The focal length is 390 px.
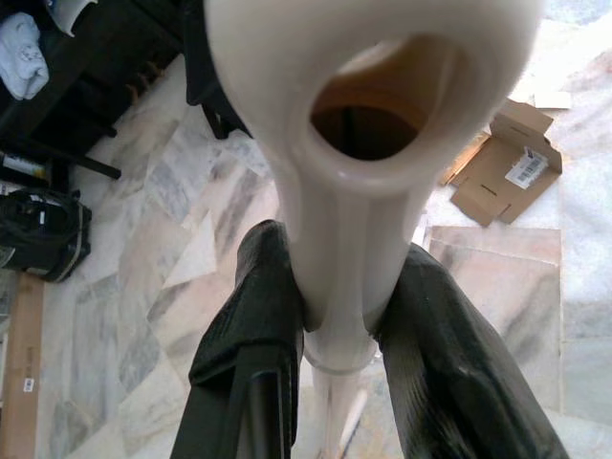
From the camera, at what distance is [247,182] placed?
1155 mm

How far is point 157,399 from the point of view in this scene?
44.07 inches

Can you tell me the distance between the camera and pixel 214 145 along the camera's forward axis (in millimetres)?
1286

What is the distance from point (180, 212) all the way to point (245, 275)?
129.1 cm

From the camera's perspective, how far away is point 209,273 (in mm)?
1138

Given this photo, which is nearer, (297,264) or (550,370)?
(297,264)

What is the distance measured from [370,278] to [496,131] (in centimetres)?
79.8

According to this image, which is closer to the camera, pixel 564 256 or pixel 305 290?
pixel 305 290

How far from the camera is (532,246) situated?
2.327ft

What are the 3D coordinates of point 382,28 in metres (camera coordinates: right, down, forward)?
(0.012, -0.032, 0.061)

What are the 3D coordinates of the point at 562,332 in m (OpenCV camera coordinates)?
(0.440, 0.183, 0.655)

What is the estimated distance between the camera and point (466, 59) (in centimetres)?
6.4

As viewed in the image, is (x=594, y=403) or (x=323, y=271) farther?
(x=594, y=403)

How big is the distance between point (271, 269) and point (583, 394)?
2.492ft

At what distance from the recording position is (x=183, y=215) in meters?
1.280

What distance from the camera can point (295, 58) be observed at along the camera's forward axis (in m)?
0.060

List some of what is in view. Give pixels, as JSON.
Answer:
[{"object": "cream brush handle", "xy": [368, 134]}]

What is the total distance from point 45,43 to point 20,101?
19.6 cm
